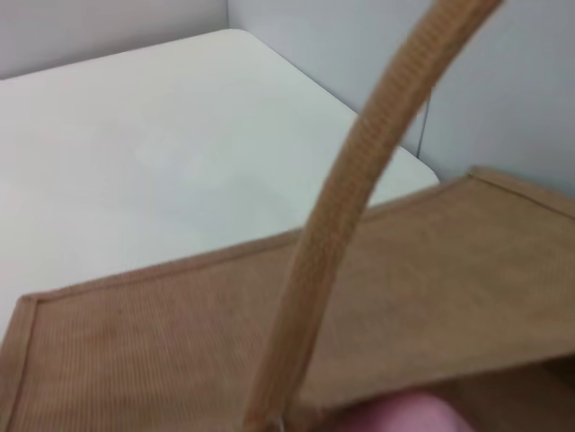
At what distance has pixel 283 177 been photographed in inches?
19.55

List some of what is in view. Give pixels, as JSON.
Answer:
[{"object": "peach", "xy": [404, 416]}]

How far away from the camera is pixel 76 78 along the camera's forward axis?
64.1 centimetres

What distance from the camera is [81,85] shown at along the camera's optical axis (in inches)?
24.76

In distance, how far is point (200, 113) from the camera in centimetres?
58.1

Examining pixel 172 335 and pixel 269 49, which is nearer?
pixel 172 335

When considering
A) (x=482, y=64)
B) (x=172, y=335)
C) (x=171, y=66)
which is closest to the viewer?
(x=172, y=335)

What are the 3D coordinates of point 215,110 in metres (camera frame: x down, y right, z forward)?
(-0.116, -0.085, 0.588)

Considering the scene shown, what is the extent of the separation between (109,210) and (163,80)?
24.0 centimetres

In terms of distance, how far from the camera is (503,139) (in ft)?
1.38

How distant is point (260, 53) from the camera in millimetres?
699

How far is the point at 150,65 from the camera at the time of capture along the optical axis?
67.1 cm

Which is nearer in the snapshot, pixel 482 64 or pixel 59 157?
pixel 482 64

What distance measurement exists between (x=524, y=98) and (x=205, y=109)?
0.33 meters

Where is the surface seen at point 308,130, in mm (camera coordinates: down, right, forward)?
(-90, 15, 558)

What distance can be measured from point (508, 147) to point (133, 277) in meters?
0.30

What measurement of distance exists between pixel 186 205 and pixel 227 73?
9.94 inches

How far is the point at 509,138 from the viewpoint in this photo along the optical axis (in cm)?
41.4
